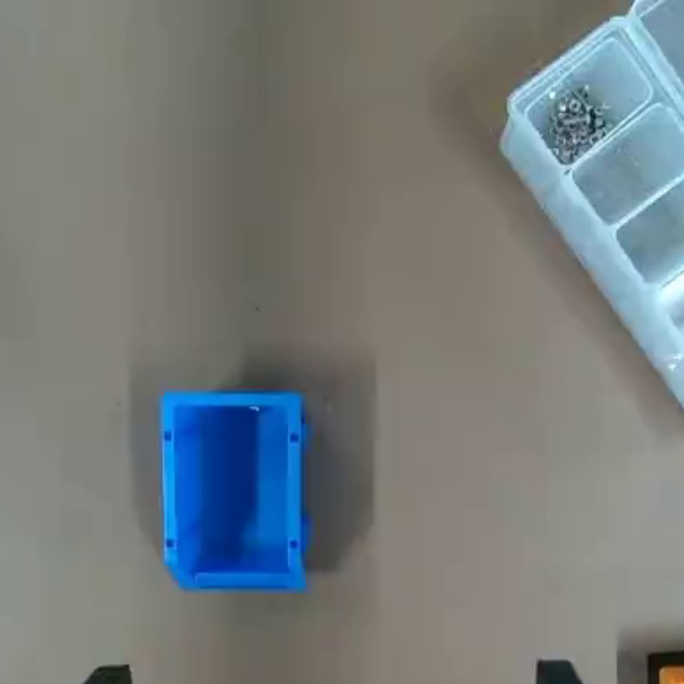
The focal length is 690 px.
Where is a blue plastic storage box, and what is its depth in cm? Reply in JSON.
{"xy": [230, 492], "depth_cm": 63.5}
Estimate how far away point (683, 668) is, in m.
0.617
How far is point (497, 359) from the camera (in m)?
0.623
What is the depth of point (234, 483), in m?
0.635
